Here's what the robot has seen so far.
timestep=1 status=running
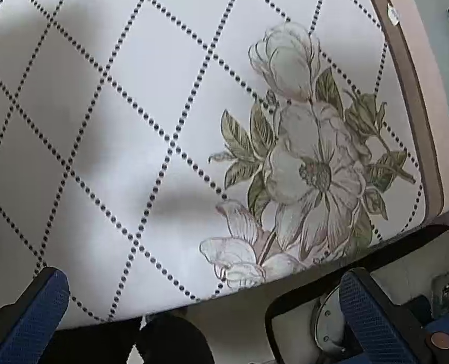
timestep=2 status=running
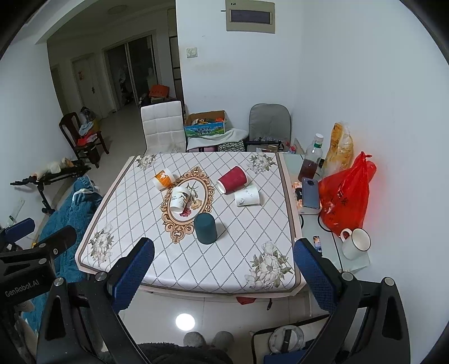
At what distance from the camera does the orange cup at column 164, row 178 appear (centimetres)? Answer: approximately 77.2 centimetres
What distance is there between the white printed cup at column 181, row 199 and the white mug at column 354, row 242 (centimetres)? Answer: approximately 72.8 centimetres
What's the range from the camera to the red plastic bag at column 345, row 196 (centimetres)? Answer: approximately 53.5 centimetres
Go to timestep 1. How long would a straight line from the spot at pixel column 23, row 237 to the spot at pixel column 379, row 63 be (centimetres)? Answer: approximately 27.8 centimetres
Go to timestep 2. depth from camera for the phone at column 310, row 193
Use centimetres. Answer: approximately 68.3 centimetres
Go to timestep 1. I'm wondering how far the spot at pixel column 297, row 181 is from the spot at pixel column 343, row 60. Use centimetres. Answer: approximately 9.2 centimetres
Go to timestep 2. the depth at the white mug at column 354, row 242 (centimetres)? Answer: approximately 49.2 centimetres
